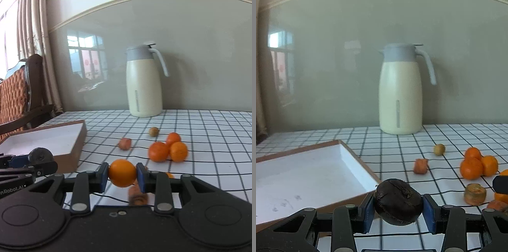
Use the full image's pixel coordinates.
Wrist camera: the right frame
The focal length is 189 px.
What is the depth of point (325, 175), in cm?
33.2
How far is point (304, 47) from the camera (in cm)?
53.7
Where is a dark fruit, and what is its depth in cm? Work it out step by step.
Position in the image: (398, 201)
Edges: (377, 185), (416, 219)
Apparent span = √((416 - 377)² + (219 - 185)²) = 52 px
Physical span ≈ 3.8 cm
Distance from the camera = focal length × physical span / apparent span = 189 × 3.8 / 52 = 13.8 cm
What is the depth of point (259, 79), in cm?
55.2
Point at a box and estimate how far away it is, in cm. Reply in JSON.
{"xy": [281, 178], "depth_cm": 31.7}
